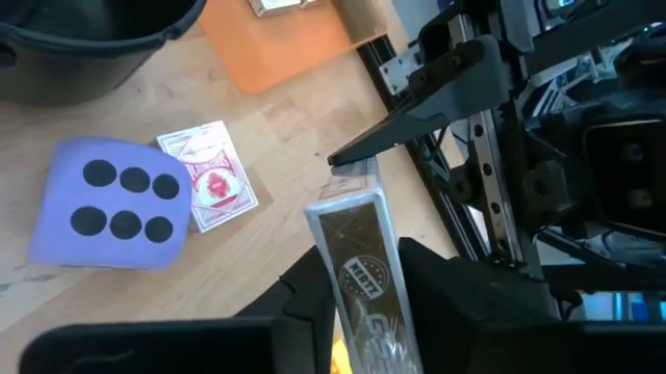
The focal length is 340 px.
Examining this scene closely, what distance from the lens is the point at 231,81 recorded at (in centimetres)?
36.7

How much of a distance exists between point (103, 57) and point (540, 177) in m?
0.222

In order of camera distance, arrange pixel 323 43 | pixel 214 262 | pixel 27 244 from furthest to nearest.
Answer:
pixel 323 43 > pixel 214 262 > pixel 27 244

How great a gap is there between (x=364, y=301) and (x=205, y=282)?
10.45 inches

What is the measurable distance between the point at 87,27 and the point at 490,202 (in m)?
0.326

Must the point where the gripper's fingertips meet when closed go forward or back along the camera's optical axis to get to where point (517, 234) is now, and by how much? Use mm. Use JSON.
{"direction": "forward", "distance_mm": 60}

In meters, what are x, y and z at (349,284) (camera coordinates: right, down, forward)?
(0.003, 0.023, 0.083)

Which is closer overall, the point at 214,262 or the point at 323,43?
the point at 214,262

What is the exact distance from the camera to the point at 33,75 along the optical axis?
0.597 ft

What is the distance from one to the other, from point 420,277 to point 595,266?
1.888ft

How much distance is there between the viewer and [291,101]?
42.2cm

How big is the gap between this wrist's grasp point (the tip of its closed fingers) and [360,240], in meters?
0.030

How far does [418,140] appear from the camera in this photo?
57.4 cm

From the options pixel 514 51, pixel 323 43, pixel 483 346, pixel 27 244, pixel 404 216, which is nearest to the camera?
pixel 483 346

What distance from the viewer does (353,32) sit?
51.4 cm

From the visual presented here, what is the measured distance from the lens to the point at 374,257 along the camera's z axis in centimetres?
8.2

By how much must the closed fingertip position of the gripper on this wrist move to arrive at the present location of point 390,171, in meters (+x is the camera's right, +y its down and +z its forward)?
(0.077, -0.048, 0.429)

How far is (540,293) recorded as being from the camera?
15.6cm

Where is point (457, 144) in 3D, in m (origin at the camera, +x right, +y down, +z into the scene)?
(0.254, -0.095, 0.703)

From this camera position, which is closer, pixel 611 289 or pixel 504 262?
pixel 504 262

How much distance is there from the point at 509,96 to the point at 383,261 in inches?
4.67

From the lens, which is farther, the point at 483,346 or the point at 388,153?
the point at 388,153

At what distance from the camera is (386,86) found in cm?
54.2

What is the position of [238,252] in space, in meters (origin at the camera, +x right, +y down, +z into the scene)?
(-0.097, 0.063, 0.338)

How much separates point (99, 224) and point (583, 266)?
24.71 inches

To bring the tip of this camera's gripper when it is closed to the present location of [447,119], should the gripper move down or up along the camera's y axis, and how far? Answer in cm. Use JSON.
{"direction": "up", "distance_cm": 5.0}

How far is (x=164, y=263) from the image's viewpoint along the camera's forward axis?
0.747 ft
